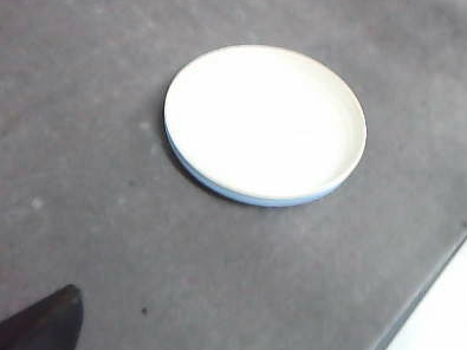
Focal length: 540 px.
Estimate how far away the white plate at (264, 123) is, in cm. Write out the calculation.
Physical span ≈ 20.8 cm
Opposite edges: (164, 125), (365, 125)
Span in pixels = 365 - 164 = 201 px
Distance = focal length · physical span / span in pixels = 540 · 20.8 / 201 = 55.9 cm
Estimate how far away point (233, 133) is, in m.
0.543
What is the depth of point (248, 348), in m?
0.431
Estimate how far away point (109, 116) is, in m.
0.535
